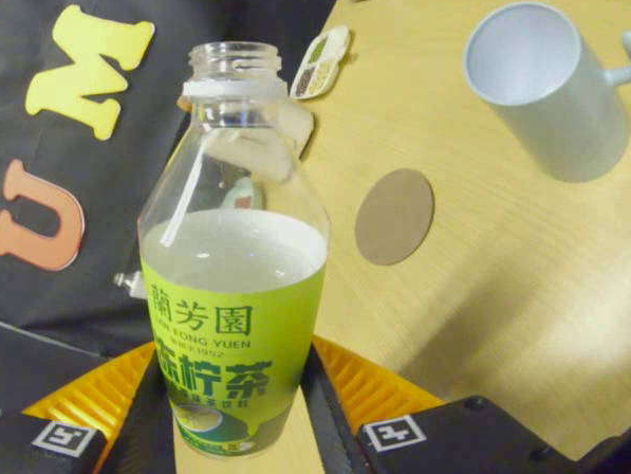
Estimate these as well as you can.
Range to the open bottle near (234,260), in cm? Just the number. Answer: 8.9
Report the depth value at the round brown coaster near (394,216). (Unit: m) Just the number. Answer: 0.326
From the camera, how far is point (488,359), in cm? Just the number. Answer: 17.3
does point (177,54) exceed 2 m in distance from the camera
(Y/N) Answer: N
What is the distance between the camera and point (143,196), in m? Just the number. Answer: 0.790
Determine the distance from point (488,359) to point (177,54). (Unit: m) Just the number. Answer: 0.869
